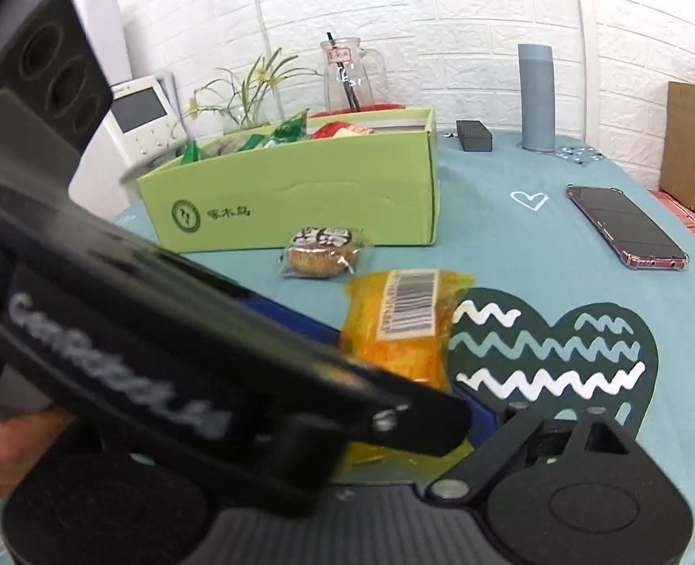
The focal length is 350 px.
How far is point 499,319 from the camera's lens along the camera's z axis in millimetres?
196

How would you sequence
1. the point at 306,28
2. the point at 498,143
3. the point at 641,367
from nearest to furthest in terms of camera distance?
the point at 641,367, the point at 498,143, the point at 306,28

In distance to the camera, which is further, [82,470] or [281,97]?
[281,97]

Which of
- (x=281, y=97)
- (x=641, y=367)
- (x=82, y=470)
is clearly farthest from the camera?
(x=281, y=97)

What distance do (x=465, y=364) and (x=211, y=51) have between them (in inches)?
35.01

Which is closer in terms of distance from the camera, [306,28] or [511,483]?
[511,483]

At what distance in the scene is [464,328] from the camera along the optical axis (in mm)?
196

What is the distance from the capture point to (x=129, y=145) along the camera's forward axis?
0.647 metres

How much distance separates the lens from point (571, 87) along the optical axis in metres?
0.529

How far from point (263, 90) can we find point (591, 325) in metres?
0.685

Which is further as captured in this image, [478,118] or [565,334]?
[478,118]

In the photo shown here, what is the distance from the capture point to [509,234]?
275mm

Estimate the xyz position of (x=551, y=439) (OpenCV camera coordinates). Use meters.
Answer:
(0.056, 0.042, 0.077)

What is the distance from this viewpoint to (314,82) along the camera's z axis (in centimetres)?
68.9

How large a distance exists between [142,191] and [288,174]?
16.8 centimetres

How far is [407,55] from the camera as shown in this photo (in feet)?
1.983

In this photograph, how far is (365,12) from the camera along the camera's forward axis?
56.8cm

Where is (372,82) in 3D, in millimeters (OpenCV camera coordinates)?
(45, -376, 585)

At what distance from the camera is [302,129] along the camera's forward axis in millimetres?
286

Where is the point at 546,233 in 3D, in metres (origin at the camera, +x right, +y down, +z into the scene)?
(0.172, -0.045, 0.269)

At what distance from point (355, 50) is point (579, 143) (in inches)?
18.05

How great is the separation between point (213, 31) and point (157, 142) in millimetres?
308

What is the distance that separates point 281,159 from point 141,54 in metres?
0.884
